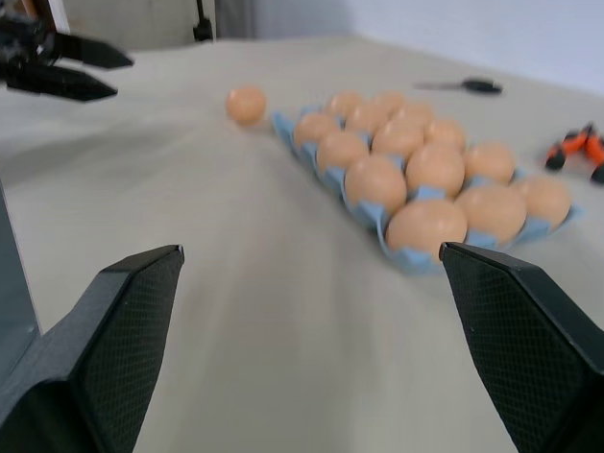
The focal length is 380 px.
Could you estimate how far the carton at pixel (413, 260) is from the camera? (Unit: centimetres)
22.1 centimeters
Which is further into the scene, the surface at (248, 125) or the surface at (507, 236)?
the surface at (248, 125)
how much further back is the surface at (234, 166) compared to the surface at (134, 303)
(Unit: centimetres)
28.5 centimeters
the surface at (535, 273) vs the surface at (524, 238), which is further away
the surface at (524, 238)
